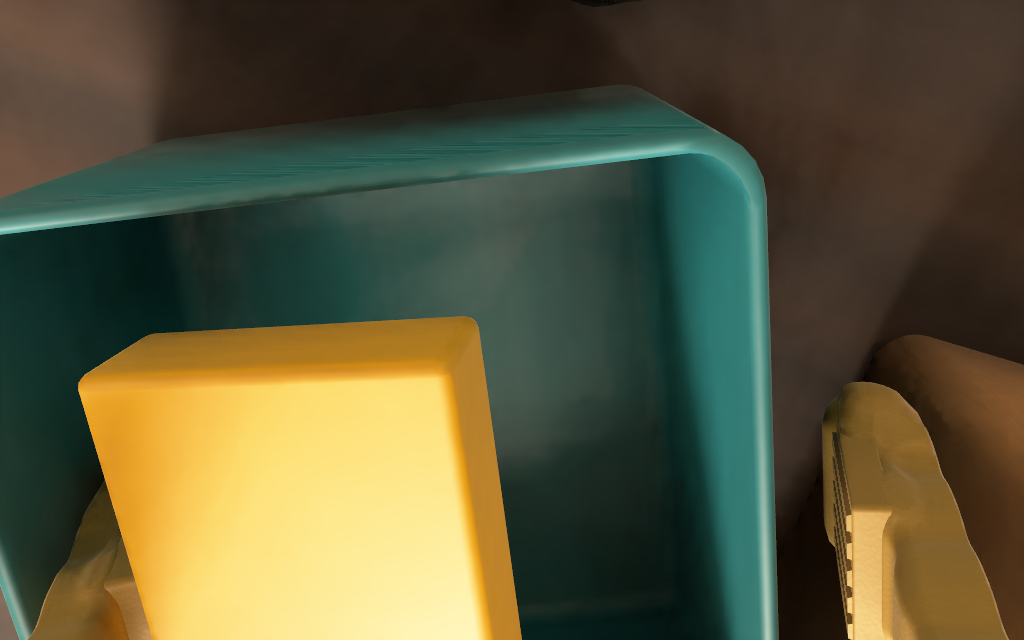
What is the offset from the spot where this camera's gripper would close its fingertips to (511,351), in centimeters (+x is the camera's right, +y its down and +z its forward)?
(0.1, -2.6, 4.4)

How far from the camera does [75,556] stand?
149 millimetres

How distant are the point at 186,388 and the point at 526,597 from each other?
153mm

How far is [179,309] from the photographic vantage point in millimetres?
210

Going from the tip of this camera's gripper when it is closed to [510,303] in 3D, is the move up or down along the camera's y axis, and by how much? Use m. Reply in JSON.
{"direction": "up", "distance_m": 0.038}

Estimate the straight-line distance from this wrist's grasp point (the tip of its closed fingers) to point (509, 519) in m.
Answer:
0.062

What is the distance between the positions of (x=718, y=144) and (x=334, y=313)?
12.3 centimetres

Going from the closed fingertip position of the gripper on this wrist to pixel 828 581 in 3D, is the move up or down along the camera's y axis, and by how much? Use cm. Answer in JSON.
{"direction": "down", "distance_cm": 2.7}

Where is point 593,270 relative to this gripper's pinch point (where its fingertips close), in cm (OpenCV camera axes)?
(2.1, -4.6, 3.8)

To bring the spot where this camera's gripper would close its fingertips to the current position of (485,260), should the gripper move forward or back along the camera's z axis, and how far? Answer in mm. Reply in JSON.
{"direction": "forward", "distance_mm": 37}

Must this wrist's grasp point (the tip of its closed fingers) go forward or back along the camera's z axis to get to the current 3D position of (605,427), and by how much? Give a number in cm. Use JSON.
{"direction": "forward", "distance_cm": 5.1}

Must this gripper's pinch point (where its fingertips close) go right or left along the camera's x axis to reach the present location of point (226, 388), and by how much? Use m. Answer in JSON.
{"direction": "left", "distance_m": 0.034}

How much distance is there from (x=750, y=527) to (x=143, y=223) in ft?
0.466

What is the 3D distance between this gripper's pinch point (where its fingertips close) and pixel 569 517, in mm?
64

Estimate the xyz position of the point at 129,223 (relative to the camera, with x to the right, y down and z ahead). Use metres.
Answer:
(-0.081, -0.021, 0.189)

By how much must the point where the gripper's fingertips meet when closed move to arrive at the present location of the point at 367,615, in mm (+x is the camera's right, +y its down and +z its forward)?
(-18, 5, -57)

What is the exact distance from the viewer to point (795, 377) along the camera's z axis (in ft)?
0.731

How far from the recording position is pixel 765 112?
0.202m

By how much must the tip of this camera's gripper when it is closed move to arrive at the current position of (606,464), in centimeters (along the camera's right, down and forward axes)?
(2.5, 0.3, 5.4)

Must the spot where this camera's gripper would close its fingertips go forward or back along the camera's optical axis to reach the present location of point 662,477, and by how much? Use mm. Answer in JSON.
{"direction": "forward", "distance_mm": 54}
